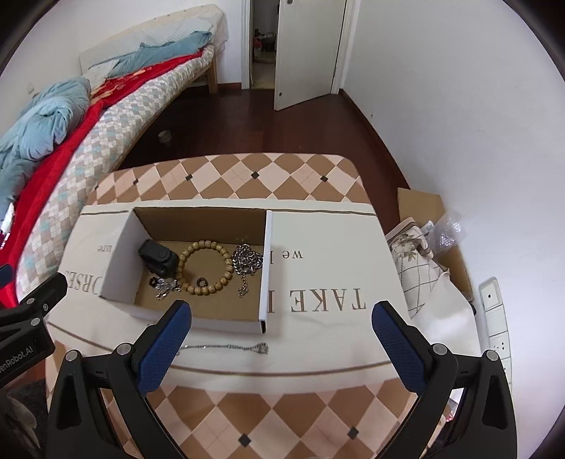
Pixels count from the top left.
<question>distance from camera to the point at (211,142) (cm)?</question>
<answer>The camera is 117.4 centimeters from the point at (211,142).</answer>
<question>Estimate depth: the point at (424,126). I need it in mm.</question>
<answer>About 757 millimeters from the camera.</answer>
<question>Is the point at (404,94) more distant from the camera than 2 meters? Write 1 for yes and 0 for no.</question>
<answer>0</answer>
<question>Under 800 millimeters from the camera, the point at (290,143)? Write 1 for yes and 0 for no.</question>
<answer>0</answer>
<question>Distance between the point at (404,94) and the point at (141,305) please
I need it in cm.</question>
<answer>Around 136.1 centimeters.</answer>
